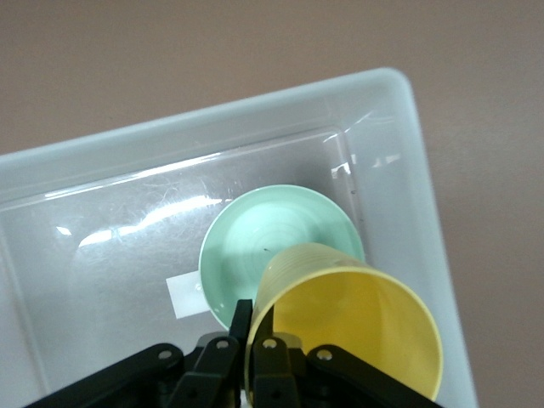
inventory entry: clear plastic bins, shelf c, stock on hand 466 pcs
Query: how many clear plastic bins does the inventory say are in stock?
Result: the entry lists 466 pcs in stock.
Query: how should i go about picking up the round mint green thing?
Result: grip it gently by the rim so it doesn't slip or bend.
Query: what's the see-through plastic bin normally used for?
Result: storing or carrying things
Query: Tell me how far it is between the yellow cup at [356, 327] and the white sticker at [186, 295].
Result: 0.149 metres
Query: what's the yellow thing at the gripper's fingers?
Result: a cup
Query: What's the range from the camera to the white sticker at [186, 295]?
Result: 0.280 metres or so.
Query: Compare the depth of the yellow cup at [356, 327] and the spot at pixel [424, 333]; which is closer to the camera?
Result: The spot at pixel [424, 333], it seems.
